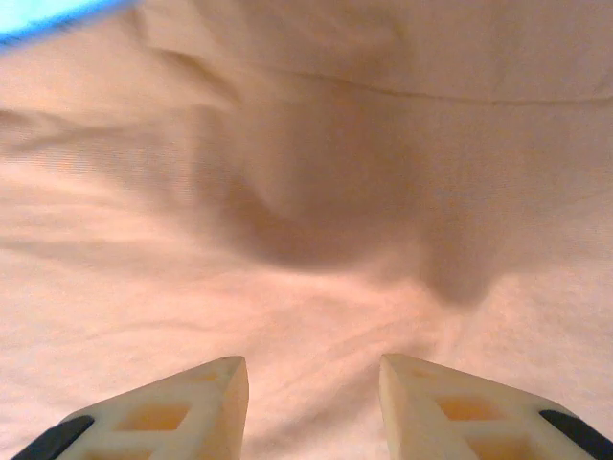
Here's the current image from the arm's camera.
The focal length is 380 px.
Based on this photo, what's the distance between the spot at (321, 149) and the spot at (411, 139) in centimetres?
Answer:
2.6 cm
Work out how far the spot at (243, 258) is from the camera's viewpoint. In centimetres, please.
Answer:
12.2 cm
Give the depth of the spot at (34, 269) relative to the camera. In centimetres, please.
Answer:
13.0 cm
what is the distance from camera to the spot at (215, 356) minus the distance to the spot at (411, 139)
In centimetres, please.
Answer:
2.4 cm
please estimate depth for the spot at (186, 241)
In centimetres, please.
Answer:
12.2 cm
